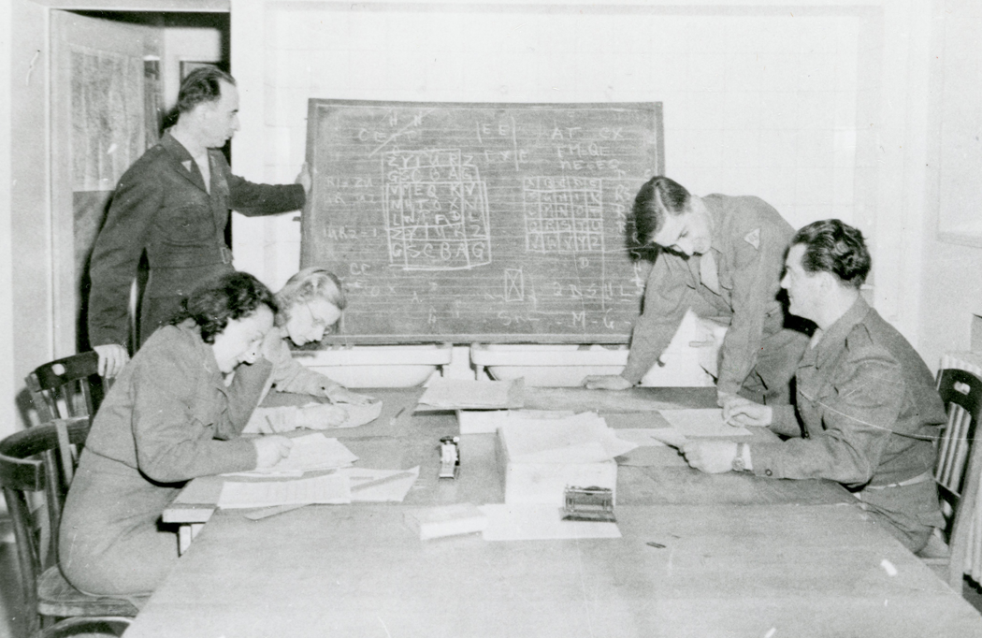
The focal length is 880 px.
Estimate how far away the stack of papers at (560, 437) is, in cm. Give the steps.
Opposite edges: (505, 455), (636, 444)
Real size ≈ 30.6 cm
Size in the image = √((636 - 505)² + (455 - 444)²) = 131 px
Depth = focal length · real size / size in the image = 880 · 30.6 / 131 = 205.6 cm
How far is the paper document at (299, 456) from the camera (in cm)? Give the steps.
Opposite edges: (223, 475), (348, 449)
Real size ≈ 30.9 cm
Size in the image = √((348 - 223)² + (475 - 449)²) = 128 px
Depth = focal length · real size / size in the image = 880 · 30.9 / 128 = 212.4 cm
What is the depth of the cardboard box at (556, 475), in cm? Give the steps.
Opposite edges: (501, 463), (616, 465)
Real size ≈ 24.0 cm
Size in the image = √((616 - 501)² + (465 - 463)²) = 115 px
Depth = focal length · real size / size in the image = 880 · 24.0 / 115 = 183.7 cm
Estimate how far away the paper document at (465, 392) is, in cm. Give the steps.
Opposite edges: (420, 397), (524, 396)
Real size ≈ 30.4 cm
Size in the image = √((524 - 420)² + (397 - 396)²) = 104 px
Depth = focal length · real size / size in the image = 880 · 30.4 / 104 = 257.2 cm
